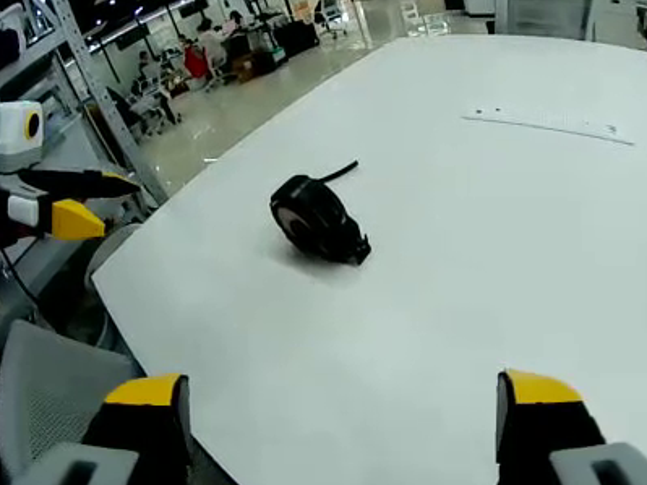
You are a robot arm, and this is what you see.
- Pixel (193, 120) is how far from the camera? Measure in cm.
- Roughly 382.5 centimeters from the viewpoint.
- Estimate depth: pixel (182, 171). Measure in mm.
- That's 2779 millimeters.
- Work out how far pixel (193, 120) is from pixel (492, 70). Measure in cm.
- Roughly 391.9 centimeters.
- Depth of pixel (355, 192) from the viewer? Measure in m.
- I'd say 0.454 meters.
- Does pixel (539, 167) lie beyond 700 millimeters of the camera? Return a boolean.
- False
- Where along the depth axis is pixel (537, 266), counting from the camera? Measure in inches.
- About 11.0 inches from the camera.
